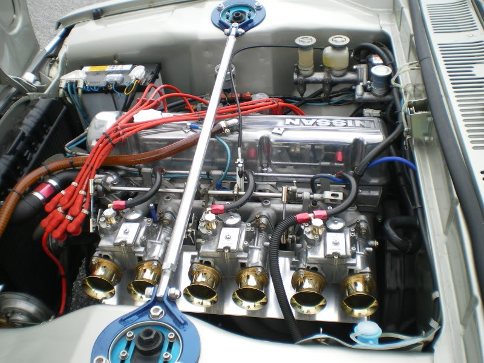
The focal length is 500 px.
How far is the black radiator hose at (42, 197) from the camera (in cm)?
117.1
